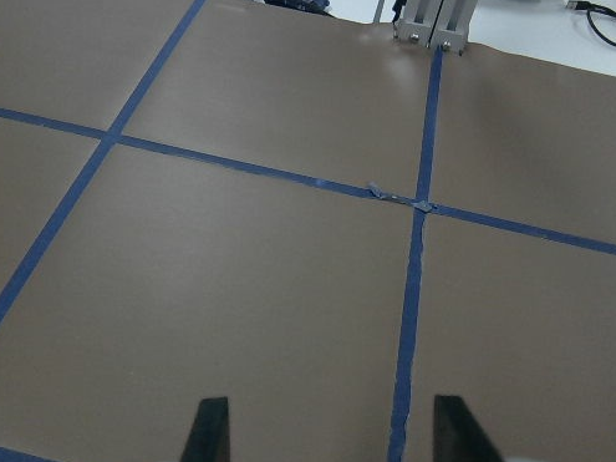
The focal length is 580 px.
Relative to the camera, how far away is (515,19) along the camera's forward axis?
2.575ft

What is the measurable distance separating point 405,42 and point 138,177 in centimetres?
30.4

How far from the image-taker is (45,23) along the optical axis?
530mm

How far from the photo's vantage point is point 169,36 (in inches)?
21.22

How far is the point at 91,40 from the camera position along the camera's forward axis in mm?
522

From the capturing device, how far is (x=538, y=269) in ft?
1.36

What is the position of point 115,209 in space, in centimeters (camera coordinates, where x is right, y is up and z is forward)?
(-13.6, 1.5, 40.1)

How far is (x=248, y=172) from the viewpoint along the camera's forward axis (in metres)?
0.44

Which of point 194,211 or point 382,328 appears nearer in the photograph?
point 382,328

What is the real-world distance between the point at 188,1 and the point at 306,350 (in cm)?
40.3

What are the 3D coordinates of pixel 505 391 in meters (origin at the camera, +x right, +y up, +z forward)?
(0.118, -0.096, 0.352)

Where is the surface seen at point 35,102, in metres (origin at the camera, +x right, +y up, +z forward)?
(-0.222, 0.104, 0.459)

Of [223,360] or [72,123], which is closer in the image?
[223,360]

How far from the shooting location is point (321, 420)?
32.5 centimetres

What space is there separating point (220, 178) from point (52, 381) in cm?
18.4

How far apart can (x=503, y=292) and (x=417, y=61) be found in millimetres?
262

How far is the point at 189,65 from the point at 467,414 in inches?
17.43

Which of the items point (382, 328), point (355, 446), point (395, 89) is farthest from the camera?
point (395, 89)

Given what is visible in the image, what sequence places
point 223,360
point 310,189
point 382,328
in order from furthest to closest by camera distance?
point 310,189 > point 382,328 > point 223,360

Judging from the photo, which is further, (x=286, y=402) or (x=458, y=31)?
(x=458, y=31)

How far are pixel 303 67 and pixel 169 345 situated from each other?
30.1cm

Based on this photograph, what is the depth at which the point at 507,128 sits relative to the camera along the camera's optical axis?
511mm

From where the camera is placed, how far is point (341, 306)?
1.227 feet
